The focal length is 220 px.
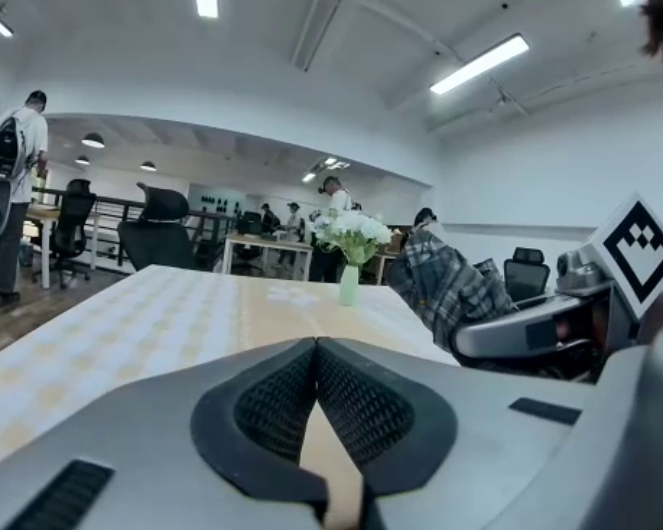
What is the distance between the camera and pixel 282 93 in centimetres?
259.4

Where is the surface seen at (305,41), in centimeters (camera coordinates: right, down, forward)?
(-29.7, -303.1, 204.6)

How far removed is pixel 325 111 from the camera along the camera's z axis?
290.1 centimetres

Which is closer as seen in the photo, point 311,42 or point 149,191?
point 149,191

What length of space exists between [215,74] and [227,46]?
0.532 metres

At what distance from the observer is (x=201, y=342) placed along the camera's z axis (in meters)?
0.350

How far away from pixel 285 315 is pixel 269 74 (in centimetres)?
359.8

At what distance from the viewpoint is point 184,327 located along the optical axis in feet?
1.249

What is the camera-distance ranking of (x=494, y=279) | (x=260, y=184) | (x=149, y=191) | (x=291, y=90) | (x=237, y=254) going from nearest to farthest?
(x=494, y=279), (x=149, y=191), (x=291, y=90), (x=237, y=254), (x=260, y=184)

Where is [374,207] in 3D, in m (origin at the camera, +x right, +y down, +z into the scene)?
(1.151, -1.496, 5.545)

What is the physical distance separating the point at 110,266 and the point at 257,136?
3040mm

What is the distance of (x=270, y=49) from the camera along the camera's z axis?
229.8 centimetres

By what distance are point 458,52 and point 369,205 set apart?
13.515 feet

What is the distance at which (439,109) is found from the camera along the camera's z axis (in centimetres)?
314.0

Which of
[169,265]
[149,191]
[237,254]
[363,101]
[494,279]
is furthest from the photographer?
[237,254]

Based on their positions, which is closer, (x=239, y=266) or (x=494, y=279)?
(x=494, y=279)

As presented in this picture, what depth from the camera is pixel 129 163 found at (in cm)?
369.5

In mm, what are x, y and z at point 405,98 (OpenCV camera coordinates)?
(1291, -2713, 2938)

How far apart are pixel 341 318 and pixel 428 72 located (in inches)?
148.65

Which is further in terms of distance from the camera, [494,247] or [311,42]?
[494,247]

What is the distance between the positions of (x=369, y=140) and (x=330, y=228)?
3.289m

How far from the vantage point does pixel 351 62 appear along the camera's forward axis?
2497 mm

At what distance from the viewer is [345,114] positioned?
3.031 metres
